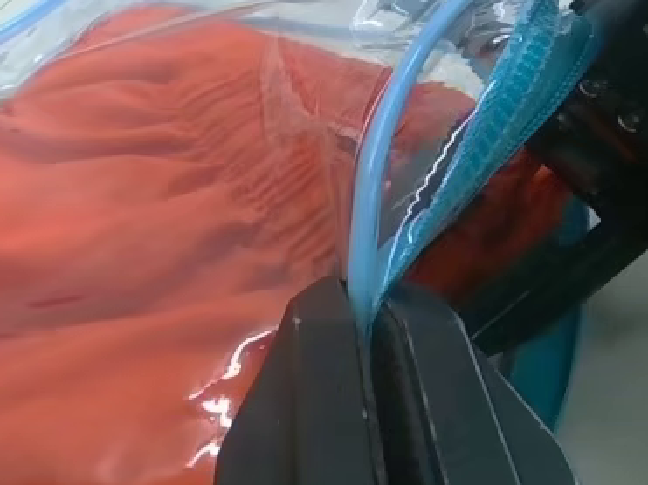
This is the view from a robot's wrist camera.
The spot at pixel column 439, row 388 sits 6.7 cm from the camera.
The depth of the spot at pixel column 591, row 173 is 15.1 cm.
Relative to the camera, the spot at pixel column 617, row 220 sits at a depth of 15.4 cm.
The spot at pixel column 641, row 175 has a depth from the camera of 15.1 cm.
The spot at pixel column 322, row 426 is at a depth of 6.2 cm.
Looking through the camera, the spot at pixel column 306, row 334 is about 7.4 cm away.
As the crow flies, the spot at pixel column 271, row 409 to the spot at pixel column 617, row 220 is 11.2 cm.
